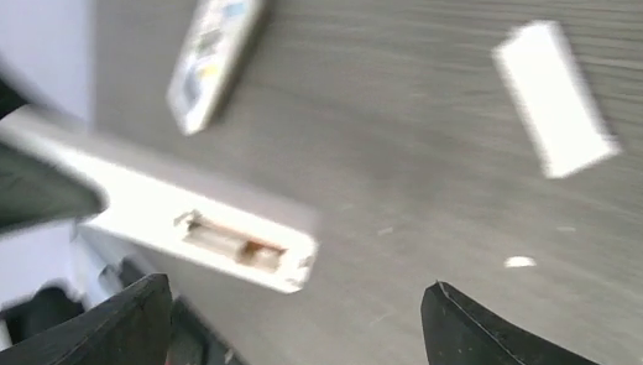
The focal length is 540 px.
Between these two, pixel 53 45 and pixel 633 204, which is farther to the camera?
pixel 53 45

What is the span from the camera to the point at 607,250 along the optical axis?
21.3 centimetres

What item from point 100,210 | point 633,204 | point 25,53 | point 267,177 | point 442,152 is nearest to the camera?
point 633,204

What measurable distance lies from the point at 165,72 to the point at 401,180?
29.8cm

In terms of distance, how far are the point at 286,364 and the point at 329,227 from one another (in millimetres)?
126

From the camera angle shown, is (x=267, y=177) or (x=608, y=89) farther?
(x=267, y=177)

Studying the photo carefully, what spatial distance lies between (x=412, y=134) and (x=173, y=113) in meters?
0.282

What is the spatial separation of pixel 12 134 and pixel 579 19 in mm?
236

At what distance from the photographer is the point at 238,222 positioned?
8.72 inches

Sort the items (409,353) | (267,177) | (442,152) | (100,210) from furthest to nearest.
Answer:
1. (267,177)
2. (409,353)
3. (442,152)
4. (100,210)

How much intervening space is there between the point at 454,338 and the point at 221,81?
31.5 centimetres

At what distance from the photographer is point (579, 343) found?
8.83 inches

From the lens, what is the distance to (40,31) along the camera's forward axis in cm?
68.1

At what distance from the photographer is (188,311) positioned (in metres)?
0.513

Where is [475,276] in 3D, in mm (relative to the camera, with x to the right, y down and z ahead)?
(76, 46, 262)

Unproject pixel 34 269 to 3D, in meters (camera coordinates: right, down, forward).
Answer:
(-0.434, 0.130, 0.784)

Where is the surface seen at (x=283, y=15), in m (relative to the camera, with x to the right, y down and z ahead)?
(-0.025, -0.108, 0.357)

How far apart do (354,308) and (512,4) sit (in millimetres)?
192

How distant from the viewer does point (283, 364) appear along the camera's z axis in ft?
1.305

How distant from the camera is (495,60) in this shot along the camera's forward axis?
245mm

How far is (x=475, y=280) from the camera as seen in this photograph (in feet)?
0.860

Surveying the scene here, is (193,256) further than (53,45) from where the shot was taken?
No

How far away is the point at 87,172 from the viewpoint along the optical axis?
0.739 ft
